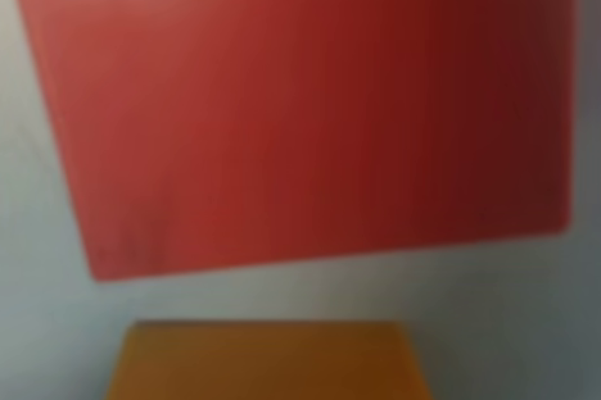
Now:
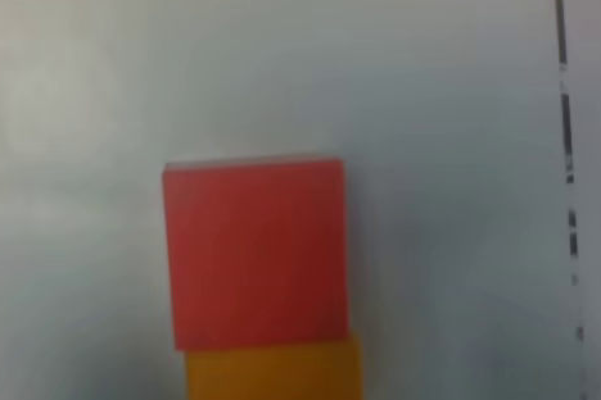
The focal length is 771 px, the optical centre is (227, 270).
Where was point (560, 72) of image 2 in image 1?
out of view
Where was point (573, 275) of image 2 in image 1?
out of view
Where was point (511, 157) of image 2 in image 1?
out of view
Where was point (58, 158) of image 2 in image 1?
out of view
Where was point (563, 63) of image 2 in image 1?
out of view
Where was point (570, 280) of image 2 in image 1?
out of view
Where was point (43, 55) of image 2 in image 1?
out of view
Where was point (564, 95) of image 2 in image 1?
out of view
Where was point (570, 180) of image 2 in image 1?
out of view
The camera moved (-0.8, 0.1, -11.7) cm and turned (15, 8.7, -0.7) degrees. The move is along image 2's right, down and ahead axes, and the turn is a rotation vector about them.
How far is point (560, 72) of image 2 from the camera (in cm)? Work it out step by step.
Same point in image 1: out of view, so can't triangulate
Depth by eye ≈ 21.4 cm
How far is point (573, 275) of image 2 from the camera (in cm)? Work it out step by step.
Same point in image 1: out of view, so can't triangulate
Depth by eye ≈ 22.5 cm
